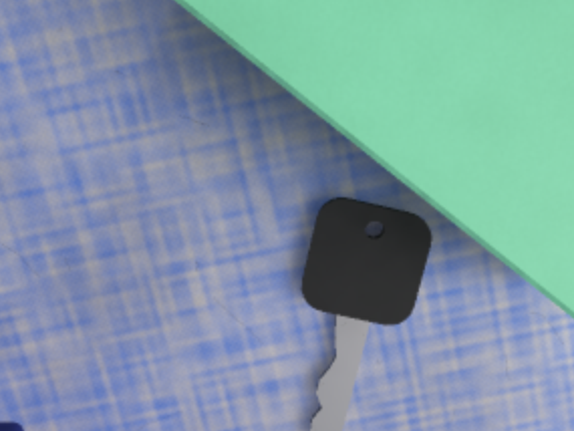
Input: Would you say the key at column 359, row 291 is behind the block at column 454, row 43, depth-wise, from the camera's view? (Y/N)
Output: Y.
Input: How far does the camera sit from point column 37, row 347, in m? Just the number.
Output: 0.174
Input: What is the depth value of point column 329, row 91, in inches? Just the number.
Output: 4.8
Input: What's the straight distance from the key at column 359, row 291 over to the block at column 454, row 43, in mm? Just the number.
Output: 65
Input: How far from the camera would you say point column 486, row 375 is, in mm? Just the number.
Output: 171
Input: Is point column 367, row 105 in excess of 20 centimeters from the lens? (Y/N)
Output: N.
